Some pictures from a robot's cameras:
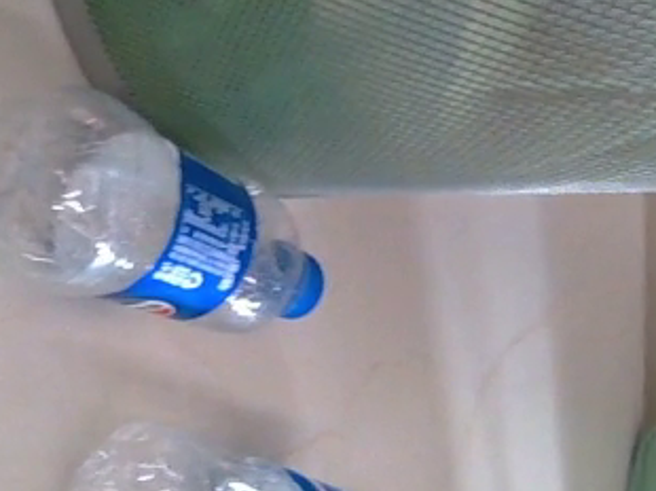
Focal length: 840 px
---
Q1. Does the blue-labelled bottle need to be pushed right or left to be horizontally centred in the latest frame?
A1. right

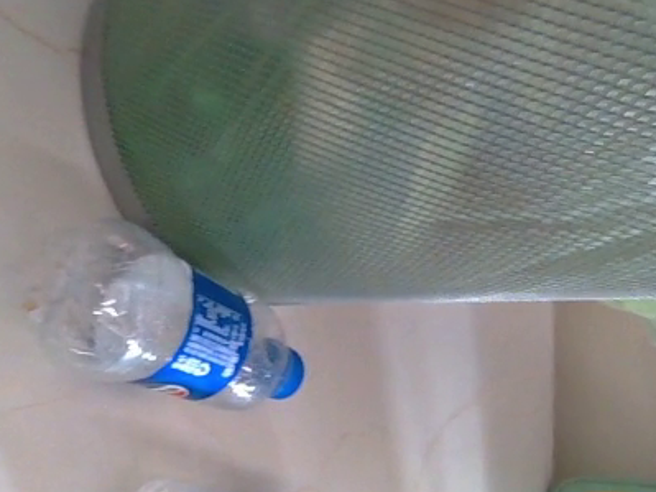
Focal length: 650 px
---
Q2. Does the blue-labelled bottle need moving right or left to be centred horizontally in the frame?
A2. right

